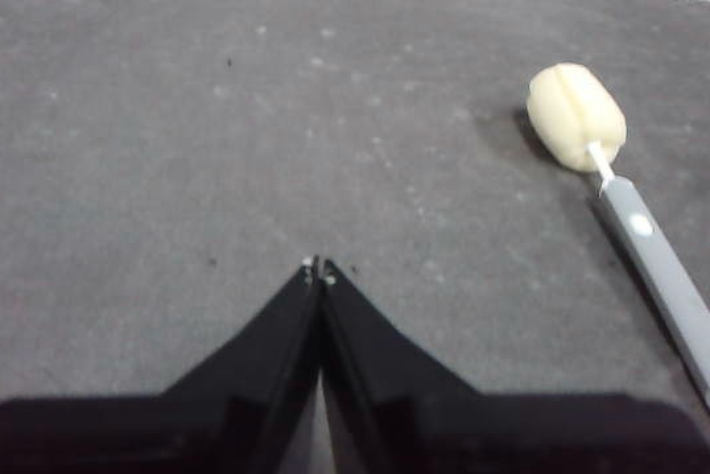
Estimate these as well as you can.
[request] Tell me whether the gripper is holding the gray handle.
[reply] No, the gripper isn't holding the handle.
[request] gripper to the cup brush at [627, 197]: go left or go right?
[reply] I'd say right.
[request] After a 41cm push forward along its pointing axis, is the end effector still shy of the cup brush at [627, 197]? Answer yes or no.
[reply] No.
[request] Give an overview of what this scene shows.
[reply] A dark gray, speckled surface fills most of the view, with two black gripper fingers meeting at the bottom center. On the right lies an object with a pale, rounded head joined by a thin white neck to a long gray handle, which runs off the right edge.
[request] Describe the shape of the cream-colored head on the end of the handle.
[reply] A rounded oval, like a barrel
